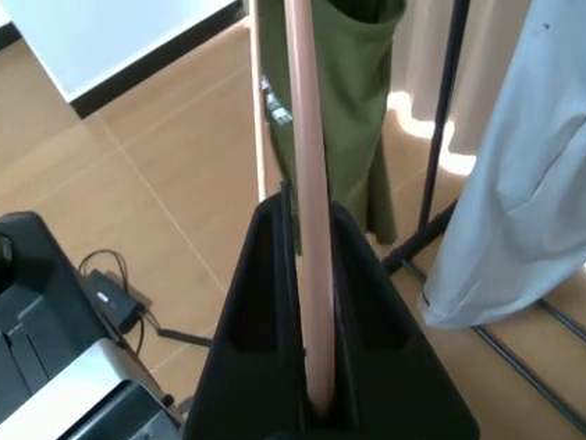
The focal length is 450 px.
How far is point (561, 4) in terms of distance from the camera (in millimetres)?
315

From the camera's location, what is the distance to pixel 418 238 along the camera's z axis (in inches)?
46.83

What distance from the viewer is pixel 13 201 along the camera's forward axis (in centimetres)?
157.9

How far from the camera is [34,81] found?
188.4cm

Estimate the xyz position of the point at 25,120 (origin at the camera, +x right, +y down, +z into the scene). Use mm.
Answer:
(-1089, -406, 1778)

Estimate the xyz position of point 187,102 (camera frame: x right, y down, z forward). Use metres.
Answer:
(-0.384, -0.424, 1.621)

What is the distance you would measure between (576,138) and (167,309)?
1.086m

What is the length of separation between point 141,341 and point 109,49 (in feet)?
3.596

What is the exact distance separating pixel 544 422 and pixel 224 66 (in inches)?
56.73

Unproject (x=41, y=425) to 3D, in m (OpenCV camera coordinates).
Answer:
(-0.214, 0.175, 0.366)

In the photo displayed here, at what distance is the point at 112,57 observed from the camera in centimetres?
167.7

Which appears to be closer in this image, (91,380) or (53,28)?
(91,380)

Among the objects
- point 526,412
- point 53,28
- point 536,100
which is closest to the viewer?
point 536,100

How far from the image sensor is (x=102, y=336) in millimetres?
404

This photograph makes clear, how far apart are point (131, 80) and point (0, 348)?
151.4 cm

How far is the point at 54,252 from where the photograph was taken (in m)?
0.458

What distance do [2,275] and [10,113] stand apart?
5.666ft

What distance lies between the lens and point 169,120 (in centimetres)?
160.2

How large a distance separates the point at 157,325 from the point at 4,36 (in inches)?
67.42

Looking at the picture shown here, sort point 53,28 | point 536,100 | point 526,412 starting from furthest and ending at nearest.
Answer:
point 53,28
point 526,412
point 536,100

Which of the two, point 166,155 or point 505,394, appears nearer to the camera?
point 505,394

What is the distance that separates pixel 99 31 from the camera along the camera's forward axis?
1585mm
